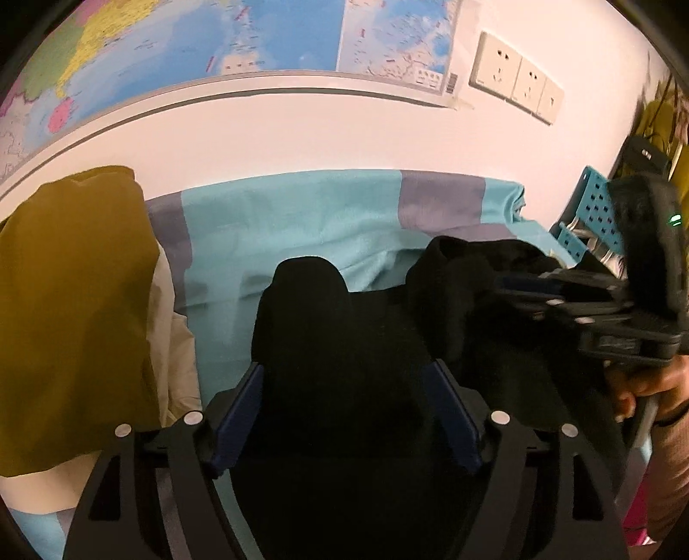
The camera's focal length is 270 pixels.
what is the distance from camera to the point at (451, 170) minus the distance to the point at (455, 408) It's 24.8 cm farther away.
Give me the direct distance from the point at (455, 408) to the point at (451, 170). About 34.7 cm, straight-line.
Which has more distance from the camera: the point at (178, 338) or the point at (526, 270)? The point at (526, 270), by depth.
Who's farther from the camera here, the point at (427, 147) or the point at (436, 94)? The point at (427, 147) is further away.
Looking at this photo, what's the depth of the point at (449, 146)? The camera is 29.4 cm from the point at (449, 146).
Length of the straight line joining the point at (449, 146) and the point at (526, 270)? Approximately 19.6 cm.
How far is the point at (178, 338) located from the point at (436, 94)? I get 34.5 cm.
